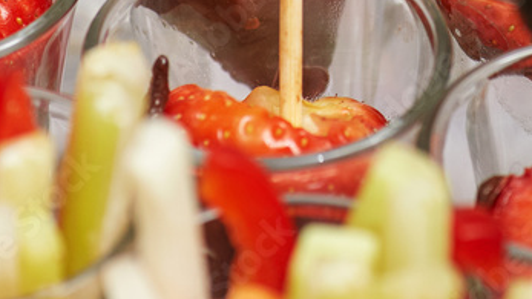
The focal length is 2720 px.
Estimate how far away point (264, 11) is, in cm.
39.7
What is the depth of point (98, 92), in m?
0.347
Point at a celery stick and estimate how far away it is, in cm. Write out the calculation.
Position in the image: (100, 147)
Edges: (72, 273), (118, 43)
Apparent span = √((118 − 72)² + (273 − 43)²) = 235 px
Real span ≈ 3.0 cm
Distance = focal length × real span ÷ apparent span = 2720 × 3.0 ÷ 235 = 34.7 cm
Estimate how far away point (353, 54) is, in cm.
39.5
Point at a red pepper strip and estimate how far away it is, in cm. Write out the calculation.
Position in the image: (249, 216)
Edges: (218, 146), (281, 292)
Apparent span = √((281 − 218)² + (292 − 146)²) = 159 px
Real span ≈ 2.0 cm
Distance = focal length × real span ÷ apparent span = 2720 × 2.0 ÷ 159 = 34.2 cm
